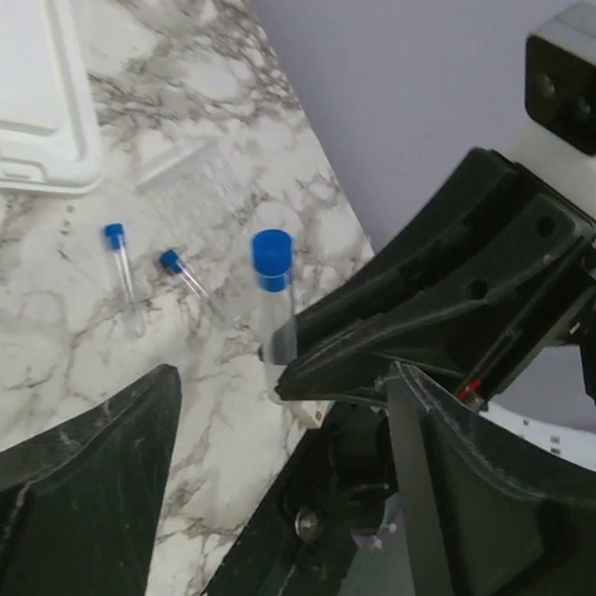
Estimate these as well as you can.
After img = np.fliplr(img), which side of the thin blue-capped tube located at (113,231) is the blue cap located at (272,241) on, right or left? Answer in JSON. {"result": "left"}
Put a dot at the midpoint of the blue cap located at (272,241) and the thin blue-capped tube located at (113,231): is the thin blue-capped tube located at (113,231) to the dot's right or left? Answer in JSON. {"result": "left"}
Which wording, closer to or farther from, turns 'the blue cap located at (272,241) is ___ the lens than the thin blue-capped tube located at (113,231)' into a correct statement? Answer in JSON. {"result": "closer to"}
